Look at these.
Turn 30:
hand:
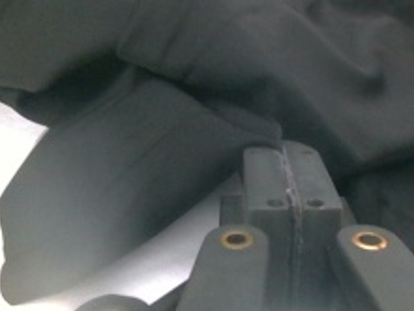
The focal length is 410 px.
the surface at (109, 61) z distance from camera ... 16.5 cm.
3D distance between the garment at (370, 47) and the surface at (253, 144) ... 10.3 cm.
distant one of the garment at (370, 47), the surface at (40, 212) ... The garment at (370, 47).
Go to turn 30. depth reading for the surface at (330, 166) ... 14.2 cm.
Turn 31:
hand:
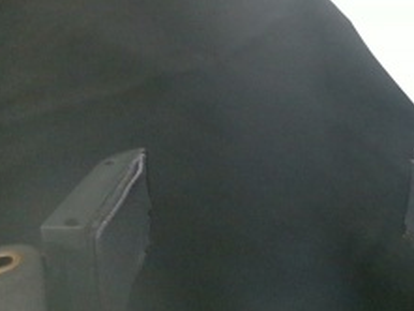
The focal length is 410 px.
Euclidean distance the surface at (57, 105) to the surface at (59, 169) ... 3.5 cm.
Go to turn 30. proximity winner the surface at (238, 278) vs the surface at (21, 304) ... The surface at (238, 278).
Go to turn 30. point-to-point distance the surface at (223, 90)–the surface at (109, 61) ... 4.9 cm.
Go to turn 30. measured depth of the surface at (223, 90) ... 14.9 cm.
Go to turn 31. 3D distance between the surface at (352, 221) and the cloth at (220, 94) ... 8.2 cm.
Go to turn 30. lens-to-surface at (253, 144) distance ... 12.0 cm.
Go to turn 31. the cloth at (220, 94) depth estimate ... 19.1 cm.
